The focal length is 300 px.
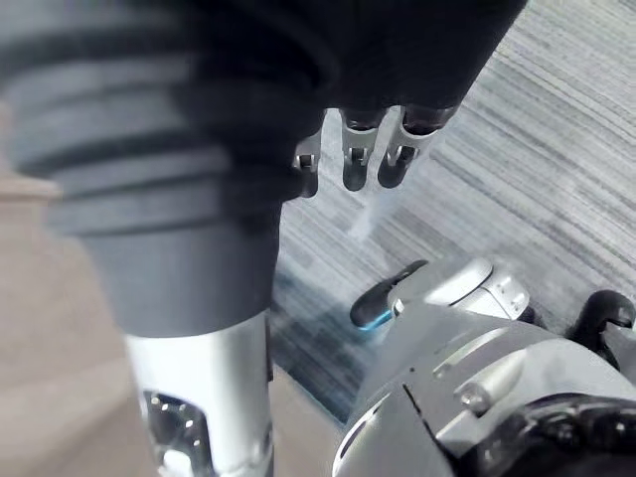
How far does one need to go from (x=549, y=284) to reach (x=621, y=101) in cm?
31.8

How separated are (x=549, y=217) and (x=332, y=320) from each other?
0.425 metres

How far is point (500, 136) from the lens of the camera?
0.528 m

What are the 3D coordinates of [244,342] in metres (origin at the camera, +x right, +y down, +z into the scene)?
(-0.013, 0.019, 0.062)

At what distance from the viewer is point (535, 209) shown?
1.700 feet

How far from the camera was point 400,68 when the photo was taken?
80 millimetres

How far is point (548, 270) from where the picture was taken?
516 mm

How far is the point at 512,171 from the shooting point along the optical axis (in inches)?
20.66

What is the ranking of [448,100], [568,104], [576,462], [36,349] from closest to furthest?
[576,462] → [448,100] → [36,349] → [568,104]

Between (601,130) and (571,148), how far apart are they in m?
0.051

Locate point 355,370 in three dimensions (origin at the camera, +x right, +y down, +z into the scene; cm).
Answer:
(9.2, 24.3, 60.8)

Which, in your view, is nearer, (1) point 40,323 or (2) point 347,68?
(2) point 347,68

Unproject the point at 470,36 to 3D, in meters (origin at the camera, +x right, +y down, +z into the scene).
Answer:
(0.038, -0.050, 0.071)

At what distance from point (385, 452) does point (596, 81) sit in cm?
67.8

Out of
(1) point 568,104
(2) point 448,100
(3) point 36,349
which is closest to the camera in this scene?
(2) point 448,100

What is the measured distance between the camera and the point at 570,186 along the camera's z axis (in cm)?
50.3

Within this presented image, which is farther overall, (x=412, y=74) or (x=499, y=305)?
(x=499, y=305)

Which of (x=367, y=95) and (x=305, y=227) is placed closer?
(x=367, y=95)

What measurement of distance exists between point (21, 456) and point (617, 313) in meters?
0.744

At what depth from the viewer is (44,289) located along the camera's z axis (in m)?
0.291

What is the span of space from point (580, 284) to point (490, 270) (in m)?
0.343

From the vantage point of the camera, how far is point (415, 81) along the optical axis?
8.6cm

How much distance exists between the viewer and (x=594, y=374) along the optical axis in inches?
3.96
